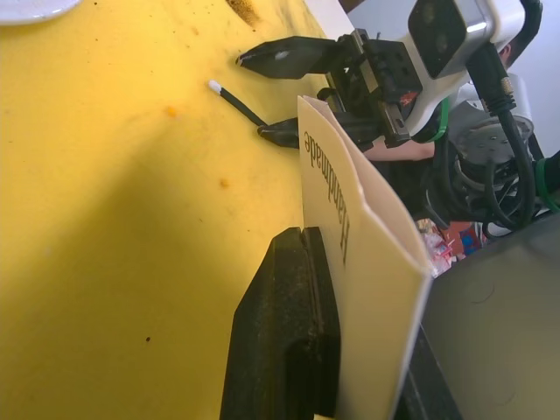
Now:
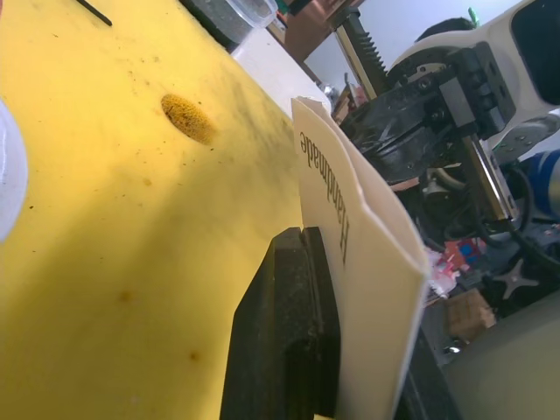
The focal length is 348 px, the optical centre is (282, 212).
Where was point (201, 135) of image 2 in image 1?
[245, 16]
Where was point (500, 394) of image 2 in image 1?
[489, 299]
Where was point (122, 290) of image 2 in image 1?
[166, 105]
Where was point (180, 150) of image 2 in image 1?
[225, 19]
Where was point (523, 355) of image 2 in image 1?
[519, 268]
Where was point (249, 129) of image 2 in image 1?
[289, 31]
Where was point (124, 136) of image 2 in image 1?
out of view
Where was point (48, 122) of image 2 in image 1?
out of view
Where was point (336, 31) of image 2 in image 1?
out of view
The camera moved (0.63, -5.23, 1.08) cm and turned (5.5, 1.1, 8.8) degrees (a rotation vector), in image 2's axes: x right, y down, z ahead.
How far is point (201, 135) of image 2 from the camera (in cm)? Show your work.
In image 1: (245, 16)
Lens distortion: small
Without the rotation = (245, 16) rotated by (-5.5, -1.1, -8.8) degrees = (214, 65)
Parallax in y = 65 - 135 = -70 px
Pixels from centre = 65 - 212 = -147 px
Depth = (focal length × move down - pixels from centre × move ahead) / parallax = (348 × (-5.23) - (-147) × 1.08) / (-70) = (-1820.04 - (-158.76)) / (-70) = -1661.28 / (-70) = 23.7 cm
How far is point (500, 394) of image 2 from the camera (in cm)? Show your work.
In image 1: (489, 299)
Lens distortion: small
Without the rotation = (489, 299) rotated by (-5.5, -1.1, -8.8) degrees = (499, 301)
Parallax in y = 301 - 394 = -93 px
Pixels from centre = 301 - 212 = 89 px
Depth = (focal length × move down - pixels from centre × move ahead) / parallax = (348 × (-5.23) - 89 × 1.08) / (-93) = (-1820.04 - 96.12) / (-93) = -1916.16 / (-93) = 20.6 cm
